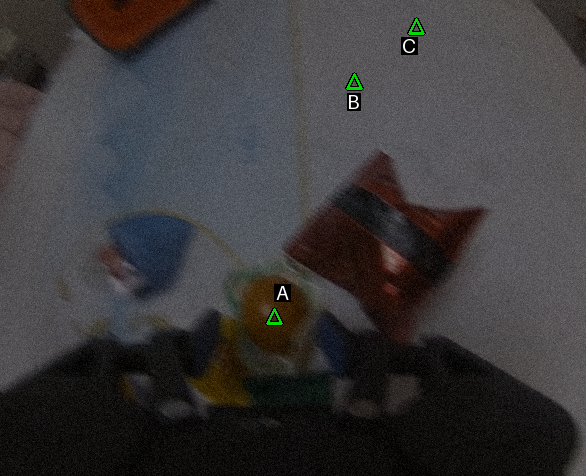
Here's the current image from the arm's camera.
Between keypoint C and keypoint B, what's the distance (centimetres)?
10.7
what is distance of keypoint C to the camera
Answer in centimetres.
24.1
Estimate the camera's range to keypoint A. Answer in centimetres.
14.4
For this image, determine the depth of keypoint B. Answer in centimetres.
23.5
